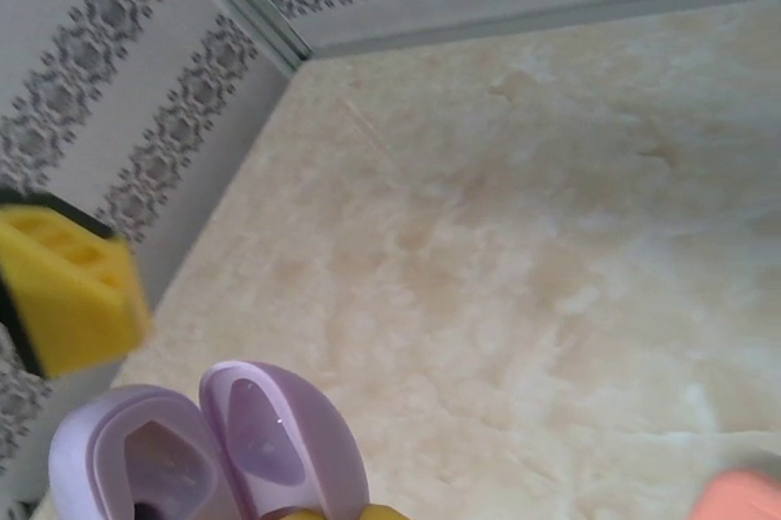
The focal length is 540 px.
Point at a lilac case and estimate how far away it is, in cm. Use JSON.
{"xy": [164, 480], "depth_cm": 9.6}
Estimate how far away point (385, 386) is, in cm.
39.7
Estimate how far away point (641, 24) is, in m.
0.380
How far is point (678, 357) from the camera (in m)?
0.278
